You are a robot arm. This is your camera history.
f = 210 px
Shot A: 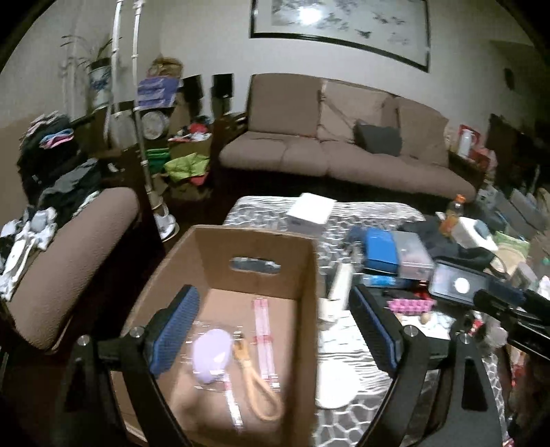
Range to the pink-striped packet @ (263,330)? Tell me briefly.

Estimated at 32.9 cm.

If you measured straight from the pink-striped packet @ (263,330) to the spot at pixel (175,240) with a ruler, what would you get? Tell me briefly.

They're about 101.1 cm apart.

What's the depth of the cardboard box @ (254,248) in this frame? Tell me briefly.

Estimated at 32.8 cm.

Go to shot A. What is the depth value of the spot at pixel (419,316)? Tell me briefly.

I'd say 34.6 cm.

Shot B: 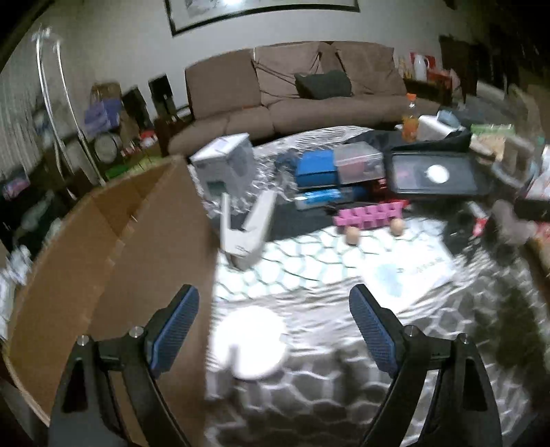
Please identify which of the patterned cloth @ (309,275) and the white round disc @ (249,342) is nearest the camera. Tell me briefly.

The closer one is the white round disc.

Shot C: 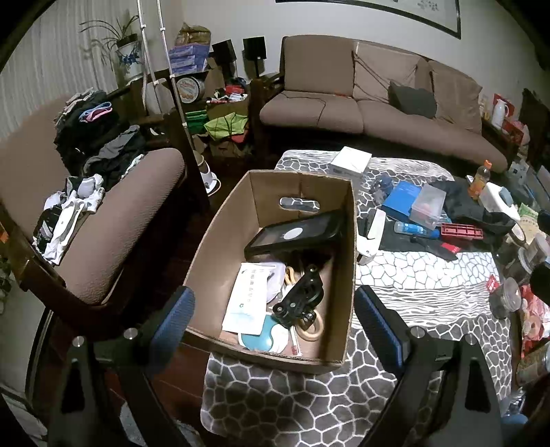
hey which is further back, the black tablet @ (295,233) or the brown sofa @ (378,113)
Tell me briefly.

That's the brown sofa.

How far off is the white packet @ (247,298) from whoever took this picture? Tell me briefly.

Somewhere near 33.5 cm.

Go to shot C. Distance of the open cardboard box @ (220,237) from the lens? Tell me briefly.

31.2 cm.

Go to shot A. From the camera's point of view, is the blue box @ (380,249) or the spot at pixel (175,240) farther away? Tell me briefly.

The spot at pixel (175,240) is the more distant one.

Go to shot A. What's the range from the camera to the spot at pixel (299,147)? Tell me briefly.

That's 121.7 cm.

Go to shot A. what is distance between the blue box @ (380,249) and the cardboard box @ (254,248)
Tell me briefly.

roughly 30.5 cm

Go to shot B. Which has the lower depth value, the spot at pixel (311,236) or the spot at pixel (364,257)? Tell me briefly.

the spot at pixel (364,257)

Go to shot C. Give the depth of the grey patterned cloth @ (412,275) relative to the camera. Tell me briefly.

That's 37.0 cm.

